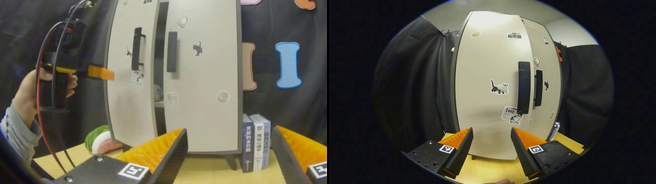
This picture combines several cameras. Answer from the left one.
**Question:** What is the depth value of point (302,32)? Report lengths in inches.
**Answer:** About 26.1 in from the camera.

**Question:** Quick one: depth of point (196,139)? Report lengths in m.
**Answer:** 0.569 m, roughly.

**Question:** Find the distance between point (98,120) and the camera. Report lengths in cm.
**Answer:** Roughly 127.3 cm.

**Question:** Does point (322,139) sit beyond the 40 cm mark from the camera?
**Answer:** Yes

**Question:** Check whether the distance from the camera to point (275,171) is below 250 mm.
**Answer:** No

